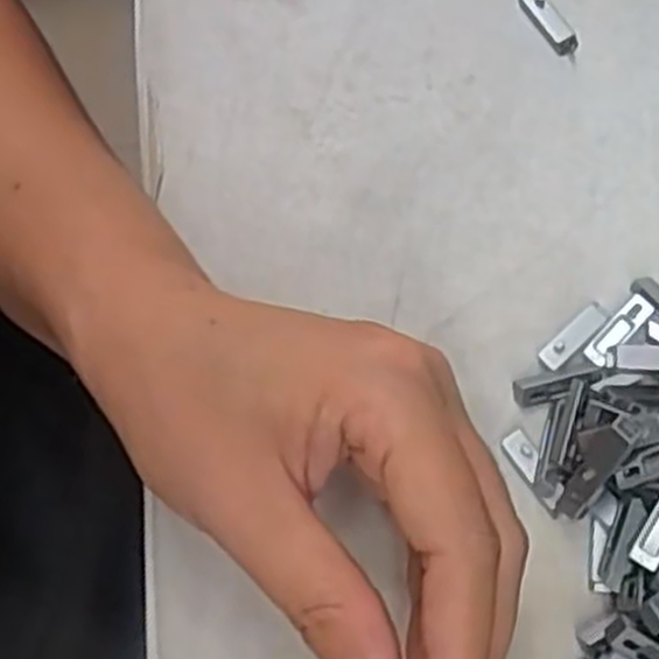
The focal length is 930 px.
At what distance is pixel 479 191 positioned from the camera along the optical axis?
28.0cm

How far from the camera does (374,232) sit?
0.280 metres

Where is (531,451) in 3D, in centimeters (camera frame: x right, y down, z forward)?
(5.6, 3.3, 25.4)

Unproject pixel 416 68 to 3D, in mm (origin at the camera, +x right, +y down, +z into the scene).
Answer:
(28, -84, 294)

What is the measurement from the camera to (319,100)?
0.295m

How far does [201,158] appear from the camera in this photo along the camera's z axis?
0.295 m

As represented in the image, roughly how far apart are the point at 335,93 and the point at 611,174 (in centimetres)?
9.1

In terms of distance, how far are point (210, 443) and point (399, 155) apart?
0.398 feet

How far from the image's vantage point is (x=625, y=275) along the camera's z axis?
10.45 inches

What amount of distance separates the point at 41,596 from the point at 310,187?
0.151 metres

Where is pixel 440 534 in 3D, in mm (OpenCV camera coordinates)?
(22, 39, 184)

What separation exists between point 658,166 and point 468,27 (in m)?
0.079

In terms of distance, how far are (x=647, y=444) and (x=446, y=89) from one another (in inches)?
5.11

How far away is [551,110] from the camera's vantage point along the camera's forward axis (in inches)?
11.26

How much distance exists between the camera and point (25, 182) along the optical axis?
262 millimetres

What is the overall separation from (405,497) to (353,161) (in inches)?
5.13

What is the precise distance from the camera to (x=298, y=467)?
0.201 metres

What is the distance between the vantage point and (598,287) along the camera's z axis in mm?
266
